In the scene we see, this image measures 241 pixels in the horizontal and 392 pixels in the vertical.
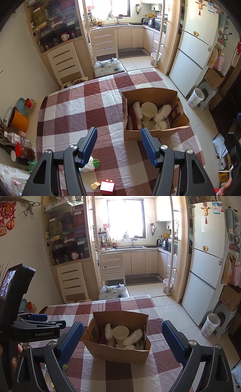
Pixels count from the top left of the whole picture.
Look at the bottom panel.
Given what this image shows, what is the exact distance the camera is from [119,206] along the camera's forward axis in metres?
2.195

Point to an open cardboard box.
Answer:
(118, 353)

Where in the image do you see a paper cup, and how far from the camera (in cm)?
(120,334), 42.8 cm

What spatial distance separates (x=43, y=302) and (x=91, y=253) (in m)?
0.867

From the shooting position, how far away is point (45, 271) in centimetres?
108.4

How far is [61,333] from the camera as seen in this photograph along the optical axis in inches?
19.96

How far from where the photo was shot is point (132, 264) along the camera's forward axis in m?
2.579

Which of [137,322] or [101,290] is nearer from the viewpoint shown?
[137,322]

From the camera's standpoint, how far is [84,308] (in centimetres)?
68.7

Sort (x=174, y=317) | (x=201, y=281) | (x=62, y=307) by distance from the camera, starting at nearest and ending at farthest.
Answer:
(x=62, y=307) → (x=201, y=281) → (x=174, y=317)

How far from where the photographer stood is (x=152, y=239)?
2.698 metres

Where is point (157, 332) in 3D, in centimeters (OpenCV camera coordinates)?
(18.9, 19.8, 47.5)

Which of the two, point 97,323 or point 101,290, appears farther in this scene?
point 101,290

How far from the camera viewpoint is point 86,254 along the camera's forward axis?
119.1 centimetres

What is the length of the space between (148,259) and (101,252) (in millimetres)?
1208

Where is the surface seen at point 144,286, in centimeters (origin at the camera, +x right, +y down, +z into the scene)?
(53.7, -17.8, 231.8)

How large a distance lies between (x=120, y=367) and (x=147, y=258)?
8.469 feet

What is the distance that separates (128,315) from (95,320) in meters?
0.137

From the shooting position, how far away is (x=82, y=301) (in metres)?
1.266
